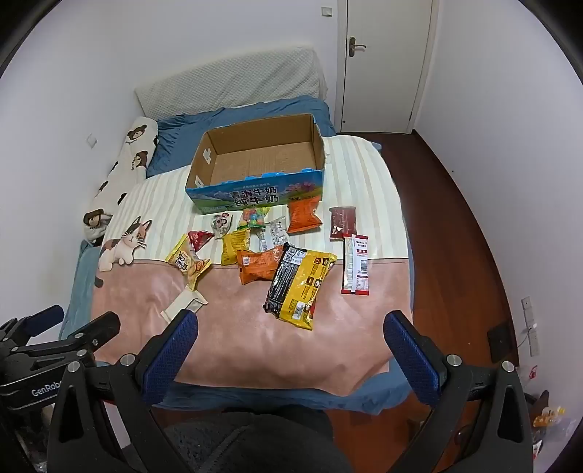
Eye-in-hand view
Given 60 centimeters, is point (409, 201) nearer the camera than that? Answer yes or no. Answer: No
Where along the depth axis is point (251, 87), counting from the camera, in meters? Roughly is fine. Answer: ~1.47 meters
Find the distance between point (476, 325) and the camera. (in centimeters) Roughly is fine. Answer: ~104 centimeters
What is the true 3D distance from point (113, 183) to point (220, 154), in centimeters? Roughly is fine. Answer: ~92 centimeters
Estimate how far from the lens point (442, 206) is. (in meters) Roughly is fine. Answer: ~1.50 meters
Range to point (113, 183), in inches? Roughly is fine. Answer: ~40 inches
